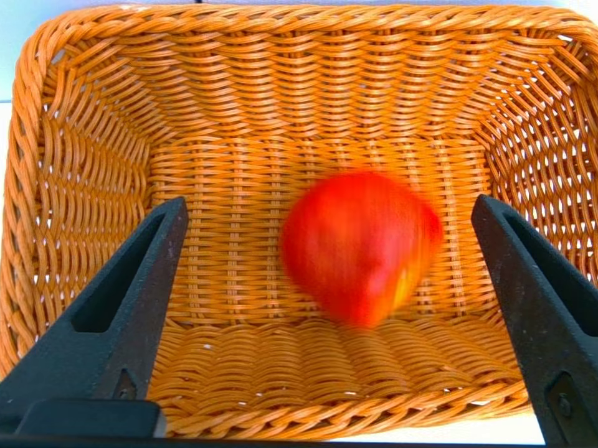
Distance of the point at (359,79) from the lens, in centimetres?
22.6 centimetres.
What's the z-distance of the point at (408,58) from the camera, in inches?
8.4 inches.
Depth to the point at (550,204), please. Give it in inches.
8.9 inches.
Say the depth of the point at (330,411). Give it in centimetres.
16.7 centimetres.
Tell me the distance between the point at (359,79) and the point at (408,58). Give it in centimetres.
2.8 centimetres.
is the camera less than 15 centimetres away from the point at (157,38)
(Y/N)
N.
